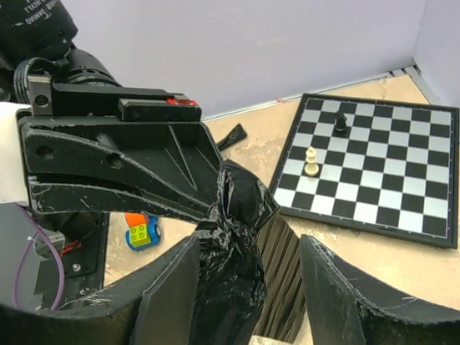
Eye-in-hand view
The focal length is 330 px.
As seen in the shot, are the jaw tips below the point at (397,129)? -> Yes.
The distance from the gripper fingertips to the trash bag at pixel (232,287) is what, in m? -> Looks like 0.025 metres.
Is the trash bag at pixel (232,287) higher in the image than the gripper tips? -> No.
